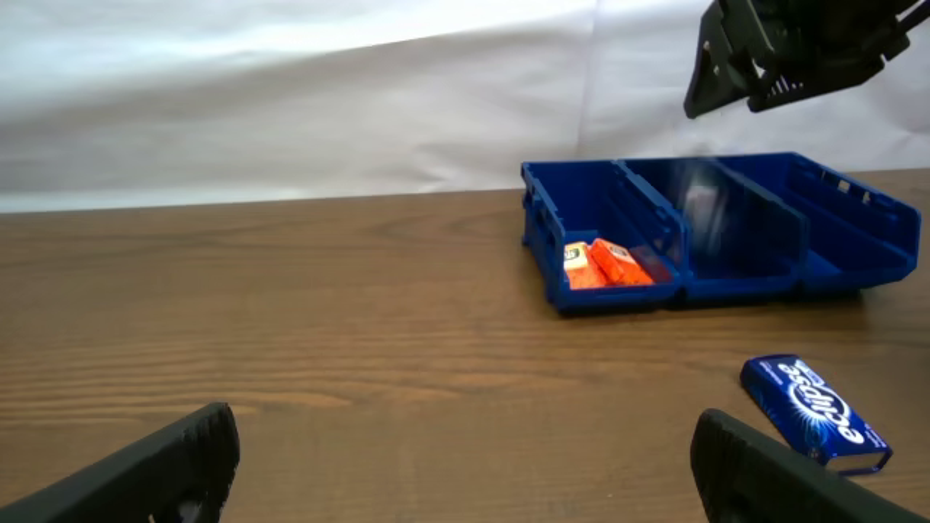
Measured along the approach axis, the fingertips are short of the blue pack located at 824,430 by fourteen centimetres.
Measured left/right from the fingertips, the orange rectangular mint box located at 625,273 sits twelve centimetres right.
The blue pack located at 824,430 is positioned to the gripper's right.
